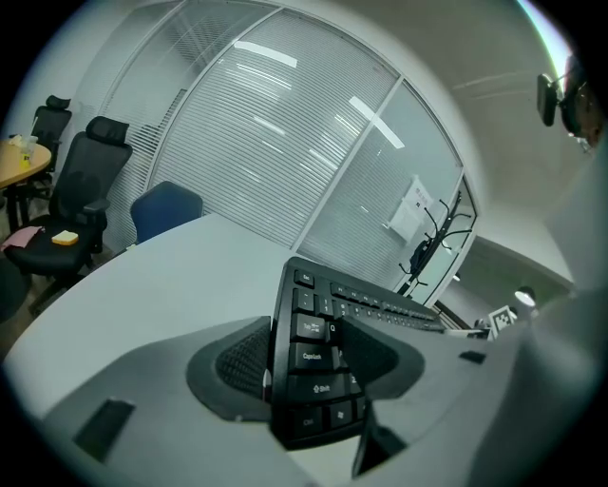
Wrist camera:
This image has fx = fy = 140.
depth of the black keyboard located at x=318, y=327
In centimetres, please. Tell me briefly.
Roughly 10.5 centimetres from the viewpoint.
From where this photo was taken, how far away is the surface at x=295, y=182 in centimetres? Tell me briefly.
Roughly 78.8 centimetres.
When you look at this picture and think about how far things are from the camera, which would you say is nearer, the surface at x=367, y=325 or the surface at x=351, y=261? Tell me briefly.
Closer: the surface at x=367, y=325
Please tell me the depth of the surface at x=307, y=289 as seen from the camera. In centimetres, please. Answer in a sentence.
The surface at x=307, y=289 sits about 11.7 centimetres away.
Is the surface at x=380, y=304 further back in the scene than the surface at x=300, y=255? (yes/no)
no
What's the camera depth reading for the surface at x=291, y=200 in centimetres? Answer in a sentence.
The surface at x=291, y=200 sits about 82.1 centimetres away.
How far apart are the surface at x=380, y=304 and the black keyboard located at x=318, y=327 in real space, point to point in centimetres? Answer in a sentence.
I get 7.8 centimetres.
Please compute the straight-line distance between the surface at x=295, y=182 and the surface at x=300, y=255. In centimetres, please. Tell me briefly.
Somewhere around 45.1 centimetres.
